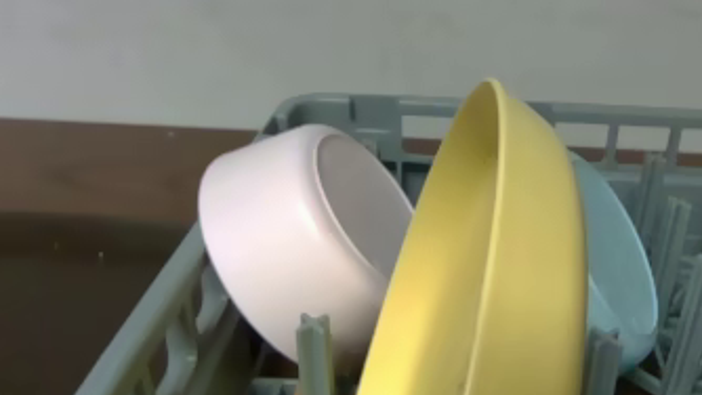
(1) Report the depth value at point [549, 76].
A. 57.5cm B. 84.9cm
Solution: A.
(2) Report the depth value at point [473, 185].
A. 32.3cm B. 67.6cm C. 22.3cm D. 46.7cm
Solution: C.
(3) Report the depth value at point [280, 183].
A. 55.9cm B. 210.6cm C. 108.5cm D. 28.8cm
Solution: D.
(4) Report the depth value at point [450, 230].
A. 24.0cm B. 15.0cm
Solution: A.
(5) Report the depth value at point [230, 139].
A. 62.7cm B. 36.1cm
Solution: A.
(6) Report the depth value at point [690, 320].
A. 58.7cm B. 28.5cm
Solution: B.
